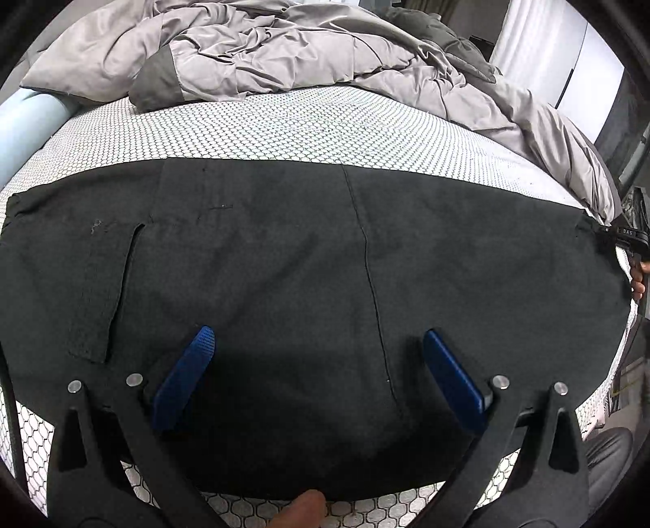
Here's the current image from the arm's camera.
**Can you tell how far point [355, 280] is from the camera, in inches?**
6.3in

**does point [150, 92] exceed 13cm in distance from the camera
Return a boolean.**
True

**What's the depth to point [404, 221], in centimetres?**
20.1cm

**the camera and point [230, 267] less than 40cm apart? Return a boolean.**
True

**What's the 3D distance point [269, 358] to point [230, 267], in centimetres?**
6.3cm

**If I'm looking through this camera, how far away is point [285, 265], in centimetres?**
15.9cm

